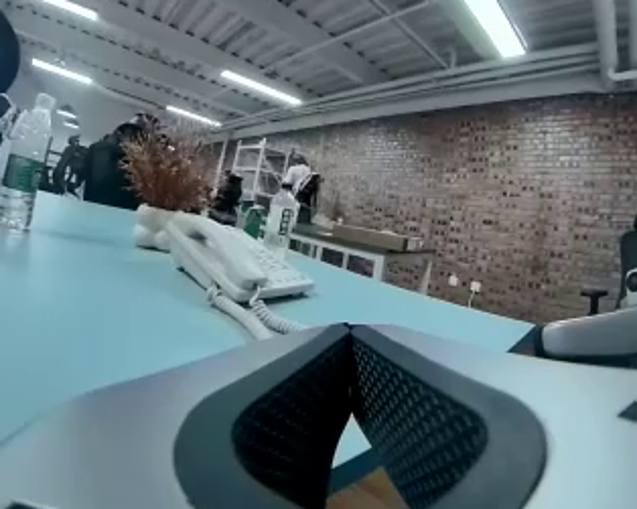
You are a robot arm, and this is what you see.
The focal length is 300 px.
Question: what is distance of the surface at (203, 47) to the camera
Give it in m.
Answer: 3.269 m.

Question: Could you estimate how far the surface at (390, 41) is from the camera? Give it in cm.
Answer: 272.9 cm.

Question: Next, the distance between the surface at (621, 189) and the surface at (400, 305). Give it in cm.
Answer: 301.2 cm.

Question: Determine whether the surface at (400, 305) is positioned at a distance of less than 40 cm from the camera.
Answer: No.

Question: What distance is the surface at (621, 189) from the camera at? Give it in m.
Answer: 1.970 m.

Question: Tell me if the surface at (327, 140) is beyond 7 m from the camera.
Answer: No.

